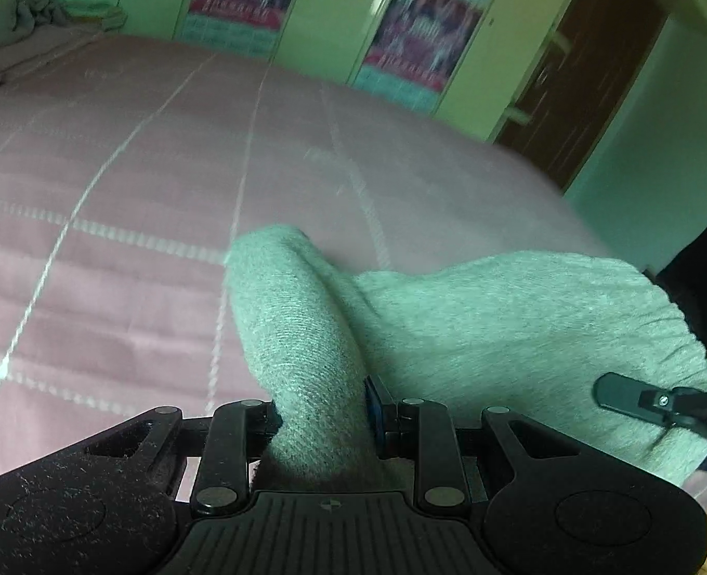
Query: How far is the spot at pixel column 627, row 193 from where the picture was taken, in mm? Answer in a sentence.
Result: The estimated depth of the spot at pixel column 627, row 193 from the camera is 2253mm.
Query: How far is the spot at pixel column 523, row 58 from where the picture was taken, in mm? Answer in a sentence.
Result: The estimated depth of the spot at pixel column 523, row 58 from the camera is 1496mm.
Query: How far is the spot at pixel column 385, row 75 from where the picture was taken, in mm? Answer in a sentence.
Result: The estimated depth of the spot at pixel column 385, row 75 from the camera is 1509mm.
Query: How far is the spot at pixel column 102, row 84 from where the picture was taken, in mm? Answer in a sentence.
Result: The estimated depth of the spot at pixel column 102, row 84 from the camera is 515mm.
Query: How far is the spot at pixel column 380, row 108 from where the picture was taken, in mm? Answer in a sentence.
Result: The estimated depth of the spot at pixel column 380, row 108 from the camera is 966mm.
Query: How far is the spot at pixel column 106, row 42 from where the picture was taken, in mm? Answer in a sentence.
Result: The estimated depth of the spot at pixel column 106, row 42 from the camera is 698mm.
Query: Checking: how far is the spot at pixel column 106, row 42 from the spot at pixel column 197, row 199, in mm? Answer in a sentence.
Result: The Euclidean distance from the spot at pixel column 106, row 42 to the spot at pixel column 197, row 199 measures 787mm.
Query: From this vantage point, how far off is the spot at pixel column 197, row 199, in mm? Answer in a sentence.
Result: Looking through the camera, the spot at pixel column 197, row 199 is about 371mm away.
